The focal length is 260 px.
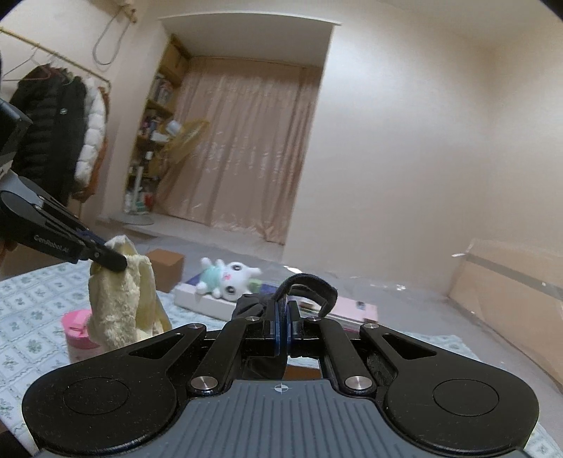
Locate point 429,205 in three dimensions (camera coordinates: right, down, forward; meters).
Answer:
(0.975, -0.245, 1.523)

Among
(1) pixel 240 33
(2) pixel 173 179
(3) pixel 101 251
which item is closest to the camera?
(3) pixel 101 251

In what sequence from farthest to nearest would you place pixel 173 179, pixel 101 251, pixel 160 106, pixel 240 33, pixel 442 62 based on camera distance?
pixel 173 179
pixel 160 106
pixel 240 33
pixel 442 62
pixel 101 251

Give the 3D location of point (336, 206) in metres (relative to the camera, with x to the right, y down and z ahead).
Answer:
(0.337, -0.222, 1.576)

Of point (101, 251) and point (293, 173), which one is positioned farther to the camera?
point (293, 173)

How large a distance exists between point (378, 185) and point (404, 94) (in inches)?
27.35

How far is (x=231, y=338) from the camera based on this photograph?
0.264 feet

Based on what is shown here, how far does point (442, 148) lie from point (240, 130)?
68.46 inches

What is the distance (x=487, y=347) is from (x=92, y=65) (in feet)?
9.333

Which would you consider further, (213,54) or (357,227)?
(213,54)

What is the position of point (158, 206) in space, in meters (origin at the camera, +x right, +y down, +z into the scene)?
(-1.226, -0.372, 2.430)

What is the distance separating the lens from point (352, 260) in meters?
1.606

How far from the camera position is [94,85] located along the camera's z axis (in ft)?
3.298

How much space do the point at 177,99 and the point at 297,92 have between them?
1.224m

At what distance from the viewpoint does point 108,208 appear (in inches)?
70.31

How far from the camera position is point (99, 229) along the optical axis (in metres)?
1.709

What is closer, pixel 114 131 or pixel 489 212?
pixel 489 212

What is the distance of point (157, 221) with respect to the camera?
203.8cm

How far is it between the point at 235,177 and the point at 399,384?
7.945 feet

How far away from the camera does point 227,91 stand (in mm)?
2244

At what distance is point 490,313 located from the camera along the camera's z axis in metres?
1.090

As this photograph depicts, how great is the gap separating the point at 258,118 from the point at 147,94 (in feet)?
3.485

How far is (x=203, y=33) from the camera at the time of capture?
5.747ft
